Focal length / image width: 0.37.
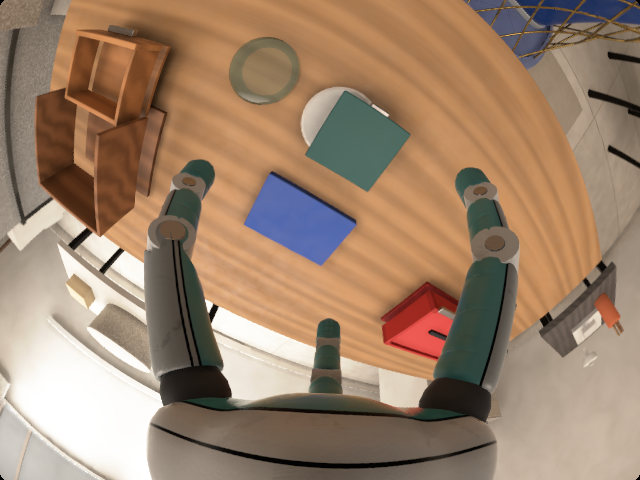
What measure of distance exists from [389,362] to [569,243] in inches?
25.37

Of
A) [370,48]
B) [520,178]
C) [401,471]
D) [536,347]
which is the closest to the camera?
[401,471]

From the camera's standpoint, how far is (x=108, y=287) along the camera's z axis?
76.6cm

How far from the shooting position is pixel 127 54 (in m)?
0.21

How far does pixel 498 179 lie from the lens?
32.1 cm

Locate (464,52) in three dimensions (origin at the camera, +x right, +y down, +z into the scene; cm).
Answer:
(20.2, -26.3, 21.8)

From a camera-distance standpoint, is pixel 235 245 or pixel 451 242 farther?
pixel 235 245

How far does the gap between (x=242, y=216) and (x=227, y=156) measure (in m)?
0.11

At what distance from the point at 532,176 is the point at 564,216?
0.573 feet

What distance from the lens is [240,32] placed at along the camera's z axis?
0.756 ft

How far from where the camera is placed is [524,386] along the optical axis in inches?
59.23

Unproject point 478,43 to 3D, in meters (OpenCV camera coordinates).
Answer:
(0.226, -0.280, 0.204)

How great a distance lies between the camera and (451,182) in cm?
33.8

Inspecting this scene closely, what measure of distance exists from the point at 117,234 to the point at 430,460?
700 mm

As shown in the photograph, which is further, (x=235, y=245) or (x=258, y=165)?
(x=235, y=245)

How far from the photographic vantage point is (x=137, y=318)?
872 mm

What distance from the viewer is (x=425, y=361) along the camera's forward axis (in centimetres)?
67.9

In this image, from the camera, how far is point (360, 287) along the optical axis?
48.6 centimetres

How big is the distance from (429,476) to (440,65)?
1.248 ft

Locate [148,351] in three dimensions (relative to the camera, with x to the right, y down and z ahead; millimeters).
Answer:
(-816, 531, 847)

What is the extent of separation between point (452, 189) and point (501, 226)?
1.068 ft

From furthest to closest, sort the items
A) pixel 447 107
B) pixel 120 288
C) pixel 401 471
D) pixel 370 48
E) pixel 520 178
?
pixel 120 288
pixel 520 178
pixel 447 107
pixel 370 48
pixel 401 471

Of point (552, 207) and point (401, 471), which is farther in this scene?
point (552, 207)
